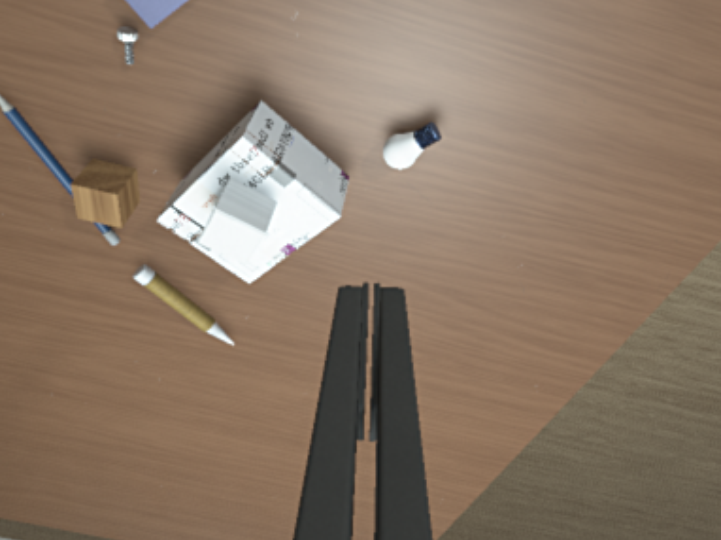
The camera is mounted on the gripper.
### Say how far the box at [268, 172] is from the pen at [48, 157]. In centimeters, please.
About 19.0 centimeters

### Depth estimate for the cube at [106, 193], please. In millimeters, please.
About 395 millimeters

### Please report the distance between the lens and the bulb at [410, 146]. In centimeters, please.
About 35.2 centimeters

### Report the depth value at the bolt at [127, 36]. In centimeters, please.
About 33.0 centimeters

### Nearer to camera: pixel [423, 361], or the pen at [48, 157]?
The pen at [48, 157]

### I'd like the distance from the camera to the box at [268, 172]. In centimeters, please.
About 34.6 centimeters

